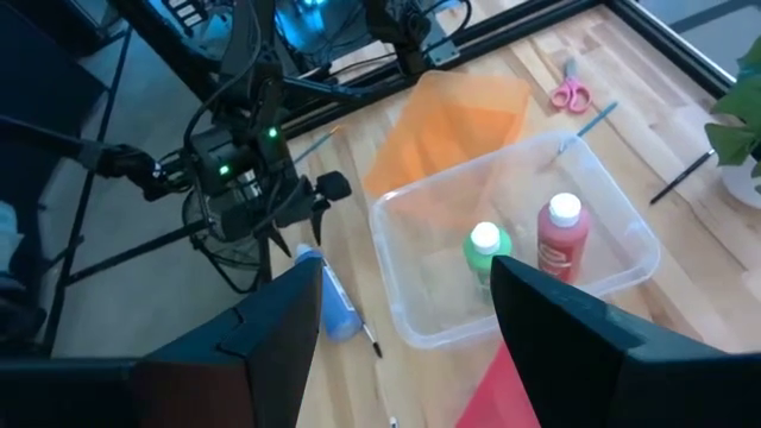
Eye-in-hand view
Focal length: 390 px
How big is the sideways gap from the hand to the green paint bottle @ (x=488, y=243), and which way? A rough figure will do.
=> 10 centimetres right
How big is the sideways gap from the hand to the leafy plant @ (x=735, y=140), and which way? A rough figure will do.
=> 33 centimetres right
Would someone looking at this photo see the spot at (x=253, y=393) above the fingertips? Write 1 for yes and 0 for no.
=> 0
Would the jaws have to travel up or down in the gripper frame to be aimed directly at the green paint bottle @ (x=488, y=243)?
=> down
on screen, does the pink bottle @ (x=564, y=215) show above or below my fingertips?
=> above
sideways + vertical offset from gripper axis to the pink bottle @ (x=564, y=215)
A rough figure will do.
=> 17 centimetres right, 8 centimetres down
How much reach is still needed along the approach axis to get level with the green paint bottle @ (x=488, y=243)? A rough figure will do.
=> 25 centimetres
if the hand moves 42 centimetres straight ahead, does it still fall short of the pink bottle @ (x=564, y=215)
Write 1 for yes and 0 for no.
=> 0
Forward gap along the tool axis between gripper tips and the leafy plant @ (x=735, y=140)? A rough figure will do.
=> 28 centimetres
